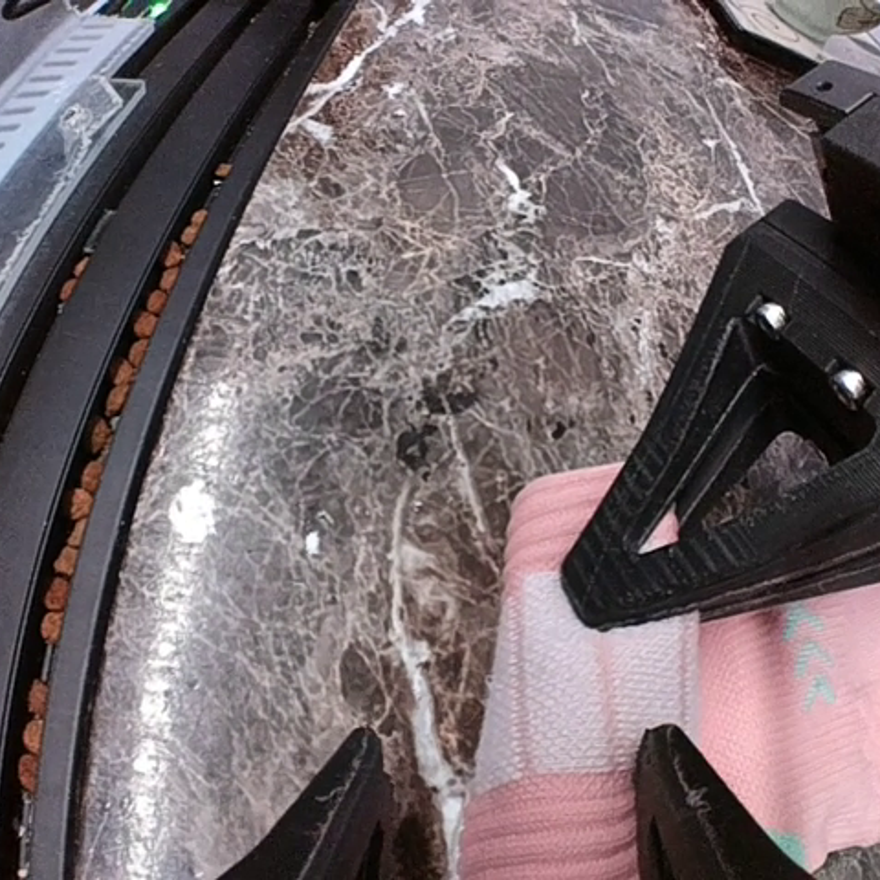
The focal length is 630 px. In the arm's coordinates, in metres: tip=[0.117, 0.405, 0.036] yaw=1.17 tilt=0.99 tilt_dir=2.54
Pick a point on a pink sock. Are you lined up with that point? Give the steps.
Pink sock: at (849, 714)
Going straight down, the gripper lands at: (508, 759)
Offset right in the image ≈ 0.083 m
Offset up in the image ≈ 0.004 m
Image right, in the arm's axes = (cos(yaw), sin(yaw)) = (cos(1.17), sin(1.17)) = (0.390, 0.921)
Image up, in the arm's axes = (-sin(yaw), cos(yaw)) = (-0.921, 0.390)
Move = offset right × image right + offset up × image up = 0.083 × (0.390, 0.921) + 0.004 × (-0.921, 0.390) = (0.029, 0.078) m
Target = tip + move = (0.117, 0.405) + (0.029, 0.078) = (0.146, 0.483) m
Distance to move = √(0.029² + 0.078²) = 0.083 m
Lined up (within 0.02 m)? 0.083 ≥ 0.02, so no
